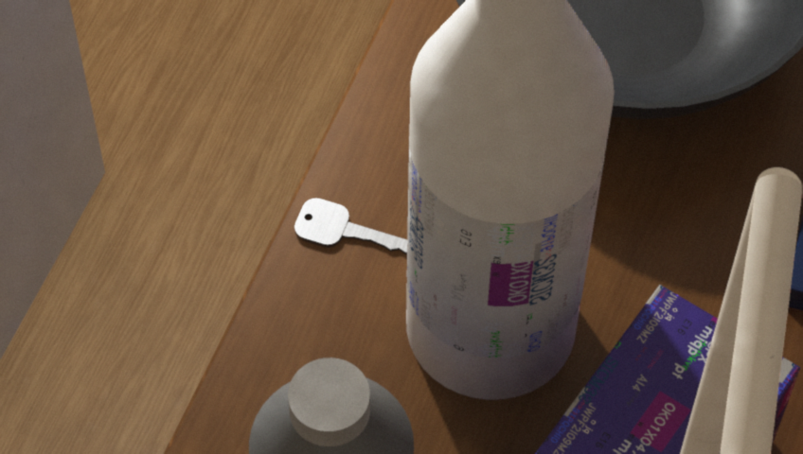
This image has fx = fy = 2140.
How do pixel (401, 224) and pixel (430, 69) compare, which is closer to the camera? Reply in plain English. Comparing pixel (401, 224) and pixel (430, 69), the smaller distance from the camera belongs to pixel (430, 69).
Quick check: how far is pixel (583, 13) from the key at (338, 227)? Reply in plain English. A straight line from pixel (583, 13) to the key at (338, 227) would be 169 millimeters long.
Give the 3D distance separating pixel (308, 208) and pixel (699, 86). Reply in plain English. Pixel (308, 208) and pixel (699, 86) sit about 194 millimeters from each other.
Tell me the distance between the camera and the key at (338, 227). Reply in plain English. The key at (338, 227) sits 980 millimeters from the camera.
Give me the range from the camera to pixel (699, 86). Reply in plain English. Pixel (699, 86) is at a depth of 1012 millimeters.
